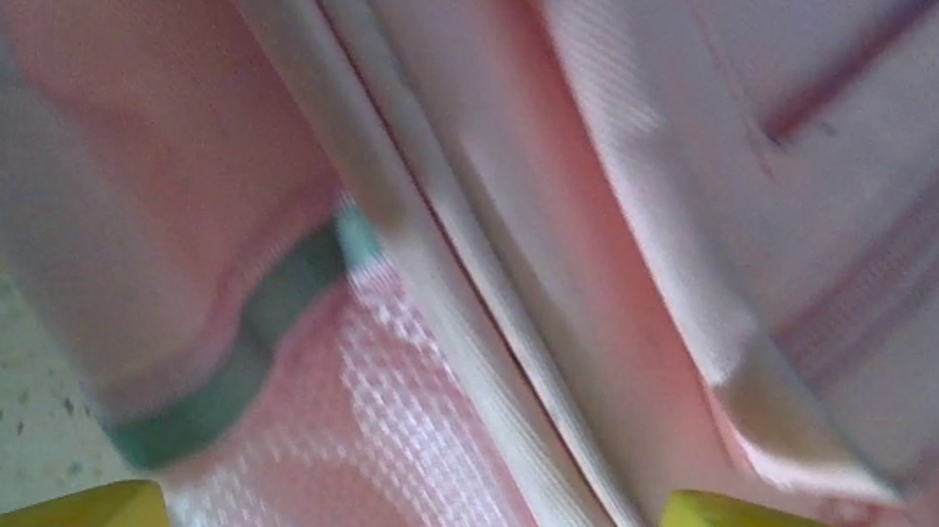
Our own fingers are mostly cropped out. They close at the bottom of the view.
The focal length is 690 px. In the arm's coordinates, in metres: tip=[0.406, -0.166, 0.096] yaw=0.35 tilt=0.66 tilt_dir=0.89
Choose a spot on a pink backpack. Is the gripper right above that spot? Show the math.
Pink backpack: at (459, 208)
Where the gripper would land: (353, 477)
Gap right in the image ≈ 0.005 m
Gap up in the image ≈ 0.043 m
Image right, in the arm's axes = (cos(yaw), sin(yaw)) = (cos(0.35), sin(0.35)) = (0.939, 0.343)
Image up, in the arm's axes = (-sin(yaw), cos(yaw)) = (-0.343, 0.939)
Move = gap right × image right + gap up × image up = 0.005 × (0.939, 0.343) + 0.043 × (-0.343, 0.939) = (-0.010, 0.042) m
Target = tip + move = (0.406, -0.166) + (-0.010, 0.042) = (0.396, -0.124) m
Distance to move = √((-0.010)² + 0.042²) = 0.043 m
Lined up (within 0.02 m)? 0.043 ≥ 0.02, so no
